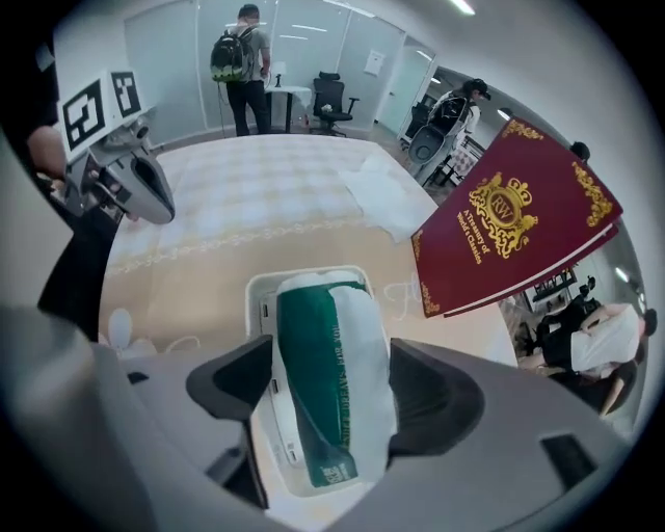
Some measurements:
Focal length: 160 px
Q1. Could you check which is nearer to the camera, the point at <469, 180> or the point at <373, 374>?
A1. The point at <373, 374>.

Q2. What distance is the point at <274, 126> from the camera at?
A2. 2.080 m.

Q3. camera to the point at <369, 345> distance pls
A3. 0.082 m.

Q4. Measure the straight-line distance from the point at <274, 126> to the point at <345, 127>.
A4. 1.427 m.

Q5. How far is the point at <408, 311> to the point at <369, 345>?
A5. 0.172 m.

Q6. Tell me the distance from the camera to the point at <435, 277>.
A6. 0.215 m.

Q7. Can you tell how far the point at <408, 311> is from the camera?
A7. 0.221 m.

